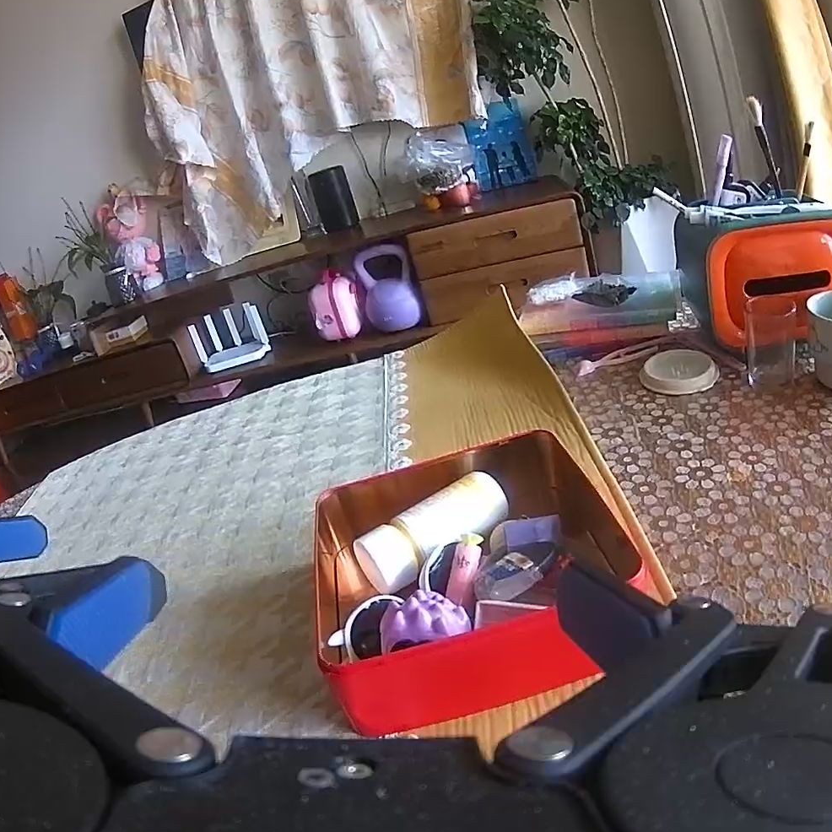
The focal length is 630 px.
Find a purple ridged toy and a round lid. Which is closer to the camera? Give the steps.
Purple ridged toy: at (428, 616), depth ≈ 33.0 cm
Round lid: at (681, 369), depth ≈ 57.3 cm
Compare the depths: 33.0 < 57.3
Closer to the camera: purple ridged toy
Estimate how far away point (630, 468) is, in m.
0.48
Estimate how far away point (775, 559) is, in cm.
33.6
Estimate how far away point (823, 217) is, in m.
0.46
